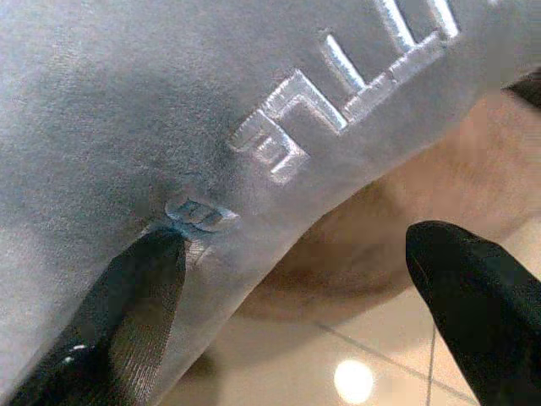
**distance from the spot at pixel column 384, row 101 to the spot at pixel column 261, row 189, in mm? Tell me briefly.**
Roughly 41 millimetres.

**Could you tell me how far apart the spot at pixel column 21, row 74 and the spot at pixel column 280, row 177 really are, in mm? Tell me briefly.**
It comes to 65 millimetres.

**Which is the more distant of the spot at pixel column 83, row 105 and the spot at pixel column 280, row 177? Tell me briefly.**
That would be the spot at pixel column 280, row 177.

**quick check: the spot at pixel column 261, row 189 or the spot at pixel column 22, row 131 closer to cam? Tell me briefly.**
Looks like the spot at pixel column 22, row 131.

